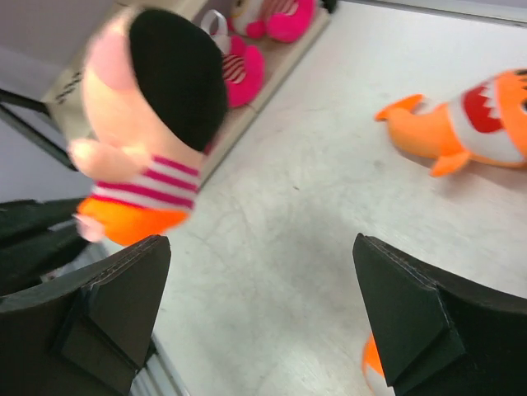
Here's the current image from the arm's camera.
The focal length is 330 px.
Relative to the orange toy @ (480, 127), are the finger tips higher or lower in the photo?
Lower.
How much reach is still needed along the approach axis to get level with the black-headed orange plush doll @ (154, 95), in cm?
8.8 centimeters.
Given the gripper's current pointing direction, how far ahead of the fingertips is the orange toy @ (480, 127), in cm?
19.1 centimeters.
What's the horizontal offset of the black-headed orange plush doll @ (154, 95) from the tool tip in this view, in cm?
6.1 centimeters to the left.
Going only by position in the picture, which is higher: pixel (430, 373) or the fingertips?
The fingertips.
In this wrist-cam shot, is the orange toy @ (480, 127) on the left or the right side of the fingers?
Right.
